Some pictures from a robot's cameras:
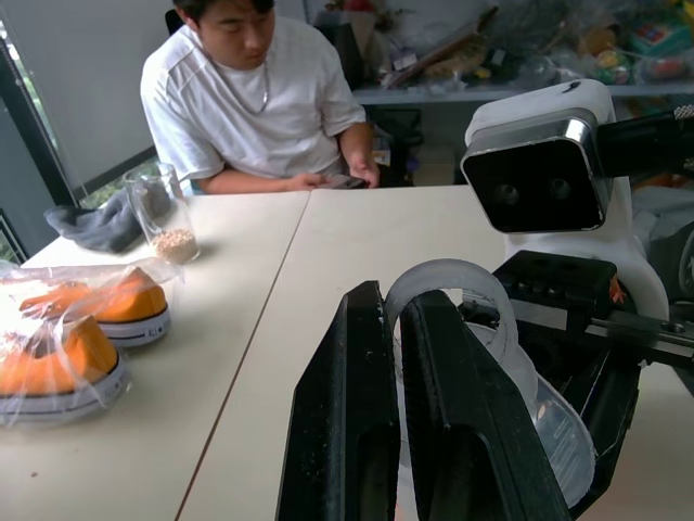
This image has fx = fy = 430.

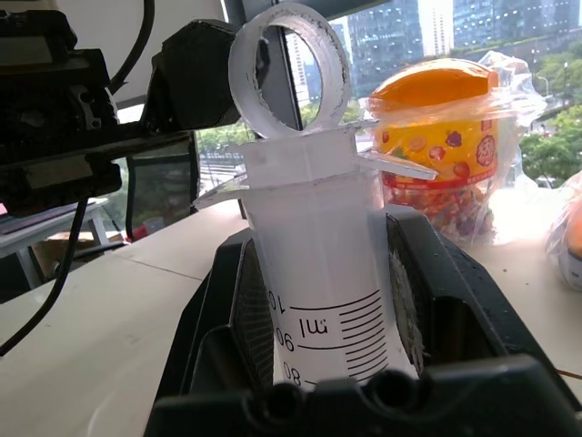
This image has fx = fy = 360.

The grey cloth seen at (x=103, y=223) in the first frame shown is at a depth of 23.9 in.
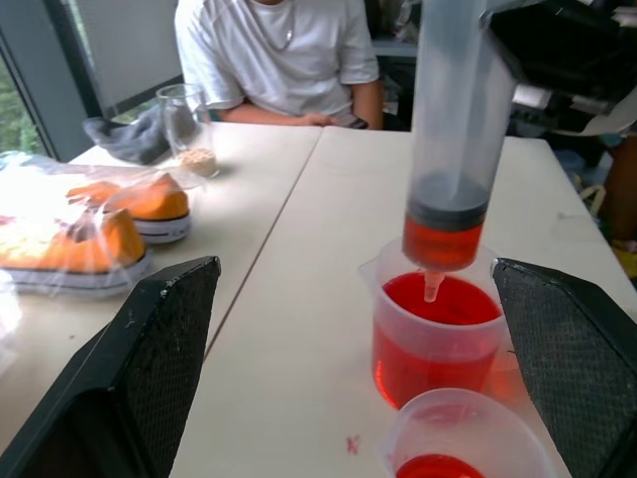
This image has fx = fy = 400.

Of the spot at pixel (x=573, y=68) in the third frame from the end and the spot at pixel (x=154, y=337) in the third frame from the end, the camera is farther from the spot at pixel (x=573, y=68) in the third frame from the end.
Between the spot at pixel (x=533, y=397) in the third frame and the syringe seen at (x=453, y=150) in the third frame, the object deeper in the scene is the syringe seen at (x=453, y=150) in the third frame.
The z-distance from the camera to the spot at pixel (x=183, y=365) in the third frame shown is 3.0 in.
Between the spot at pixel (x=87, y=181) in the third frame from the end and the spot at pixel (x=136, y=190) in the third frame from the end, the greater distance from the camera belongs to the spot at pixel (x=87, y=181) in the third frame from the end.
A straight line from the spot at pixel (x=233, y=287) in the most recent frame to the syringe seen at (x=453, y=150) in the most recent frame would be 10.9 in long.
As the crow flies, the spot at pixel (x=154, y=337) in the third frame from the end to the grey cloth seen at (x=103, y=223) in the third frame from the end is 11.2 in.
